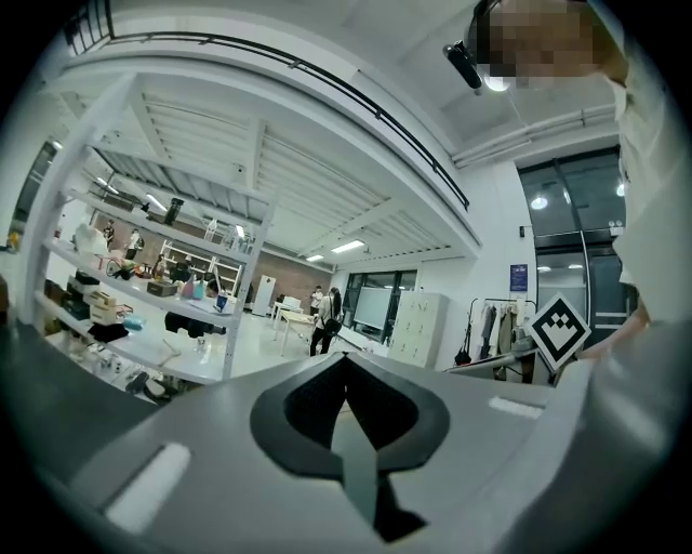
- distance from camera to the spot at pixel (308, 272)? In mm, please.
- The depth is 5851 millimeters.
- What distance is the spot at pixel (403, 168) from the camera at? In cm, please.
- 157.3 centimeters or so.
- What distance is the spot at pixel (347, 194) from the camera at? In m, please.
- Roughly 2.396 meters from the viewpoint.
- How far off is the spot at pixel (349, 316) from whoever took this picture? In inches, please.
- 215.9 inches from the camera.
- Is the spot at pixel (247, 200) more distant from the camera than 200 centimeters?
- No.
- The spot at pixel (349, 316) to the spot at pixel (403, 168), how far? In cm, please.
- roughly 472.9 centimeters
